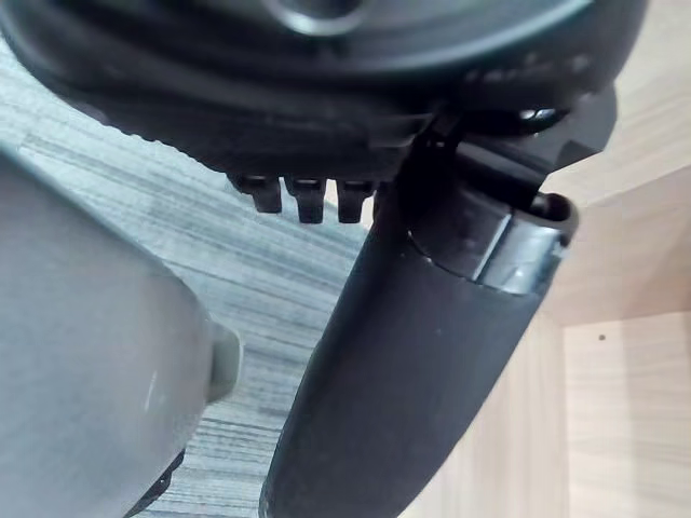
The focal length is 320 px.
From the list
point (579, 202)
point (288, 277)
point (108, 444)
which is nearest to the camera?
point (108, 444)

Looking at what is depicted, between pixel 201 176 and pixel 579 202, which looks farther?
pixel 201 176

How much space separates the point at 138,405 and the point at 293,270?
0.468m

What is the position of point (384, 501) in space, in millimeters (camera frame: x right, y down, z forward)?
(5, 45, 64)

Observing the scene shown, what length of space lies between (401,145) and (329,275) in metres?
0.507

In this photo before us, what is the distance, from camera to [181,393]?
0.297ft

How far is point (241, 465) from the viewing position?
432 millimetres

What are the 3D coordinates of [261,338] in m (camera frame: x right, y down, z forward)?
(-0.145, 0.095, 0.483)

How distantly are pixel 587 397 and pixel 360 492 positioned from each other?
2.387 feet

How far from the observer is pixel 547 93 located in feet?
0.143

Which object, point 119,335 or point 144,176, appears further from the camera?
point 144,176

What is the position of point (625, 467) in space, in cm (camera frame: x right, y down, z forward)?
(44.3, 32.0, 52.6)

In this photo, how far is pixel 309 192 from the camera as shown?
0.120 meters

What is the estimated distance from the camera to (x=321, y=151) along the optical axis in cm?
6.2

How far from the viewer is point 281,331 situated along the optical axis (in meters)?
0.499

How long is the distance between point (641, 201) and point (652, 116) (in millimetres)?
100

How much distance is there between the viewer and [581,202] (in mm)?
353

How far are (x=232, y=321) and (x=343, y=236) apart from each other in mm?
242

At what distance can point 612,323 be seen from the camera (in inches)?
24.54

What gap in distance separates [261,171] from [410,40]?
0.049m

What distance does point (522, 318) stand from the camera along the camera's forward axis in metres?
0.055

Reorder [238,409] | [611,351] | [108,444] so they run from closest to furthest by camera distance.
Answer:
[108,444] < [238,409] < [611,351]

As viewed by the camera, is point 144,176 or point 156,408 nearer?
point 156,408
